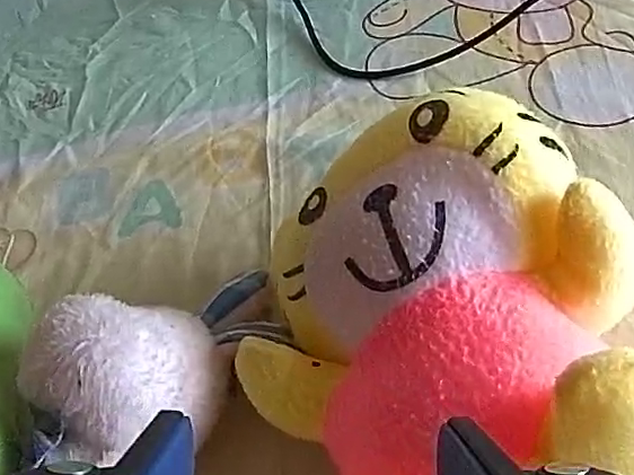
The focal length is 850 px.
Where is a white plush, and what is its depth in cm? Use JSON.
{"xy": [114, 372], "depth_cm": 27.0}
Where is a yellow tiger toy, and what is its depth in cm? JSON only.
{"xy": [430, 327], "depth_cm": 24.9}
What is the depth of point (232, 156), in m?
0.434
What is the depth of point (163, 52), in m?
0.522
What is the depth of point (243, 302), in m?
0.344
